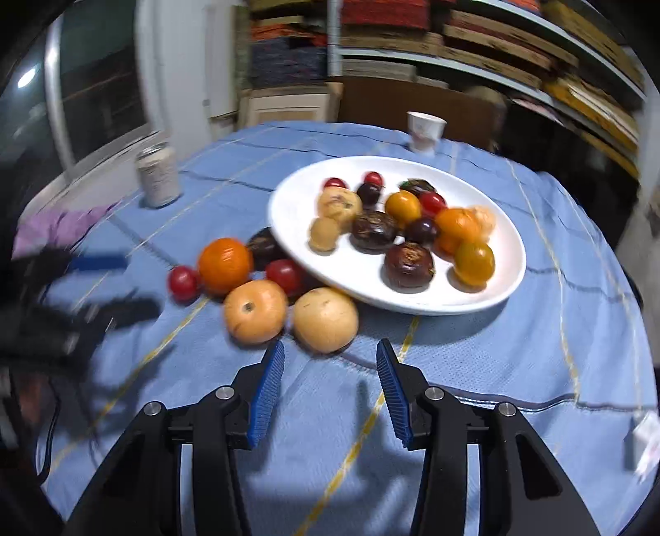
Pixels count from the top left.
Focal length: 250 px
In this image, the depth of the spot at 372,375 is roughly 0.152 metres.
The camera's distance to the spot at 377,170 comes out to 0.311 metres.
The camera sees the spot at 333,175 at a depth of 0.296 metres.
